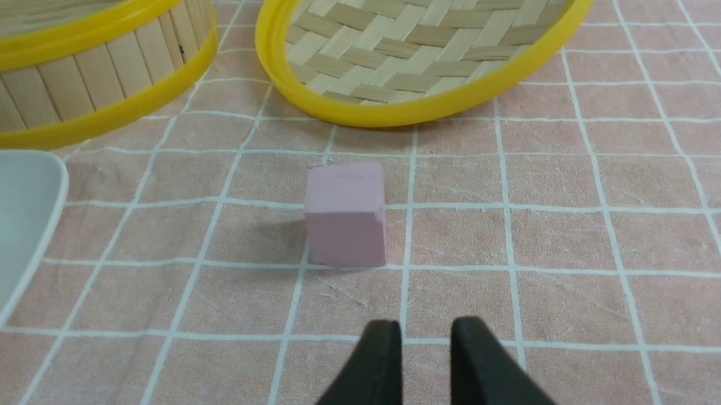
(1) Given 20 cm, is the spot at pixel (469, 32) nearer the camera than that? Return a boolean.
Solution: false
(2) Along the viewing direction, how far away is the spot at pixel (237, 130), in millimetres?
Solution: 375
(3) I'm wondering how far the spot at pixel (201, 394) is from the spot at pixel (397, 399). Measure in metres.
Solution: 0.169
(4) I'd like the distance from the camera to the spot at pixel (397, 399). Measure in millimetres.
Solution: 99
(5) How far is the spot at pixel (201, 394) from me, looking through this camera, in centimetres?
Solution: 24.7
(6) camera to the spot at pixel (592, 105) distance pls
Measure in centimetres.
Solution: 36.7
